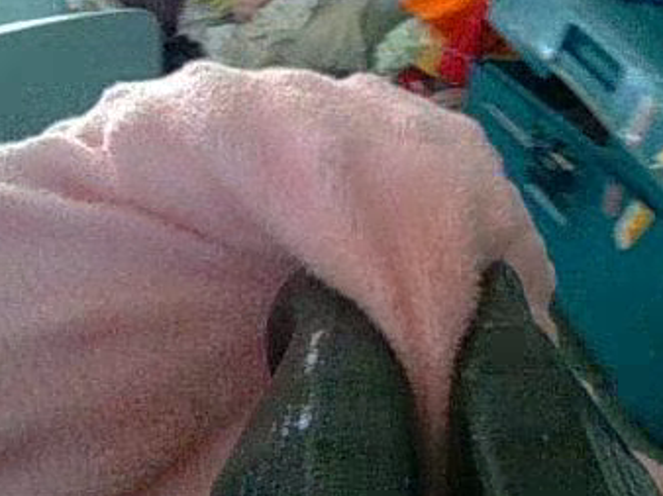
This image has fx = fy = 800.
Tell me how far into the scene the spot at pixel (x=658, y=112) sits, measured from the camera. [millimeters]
620 millimeters
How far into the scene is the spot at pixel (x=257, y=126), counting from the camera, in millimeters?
98 millimeters
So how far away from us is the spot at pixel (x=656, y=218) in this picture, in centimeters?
60.2 centimeters
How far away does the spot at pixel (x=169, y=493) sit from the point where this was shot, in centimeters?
9.4 centimeters
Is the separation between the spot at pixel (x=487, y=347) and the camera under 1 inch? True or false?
false
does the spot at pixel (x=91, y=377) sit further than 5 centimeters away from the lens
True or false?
true
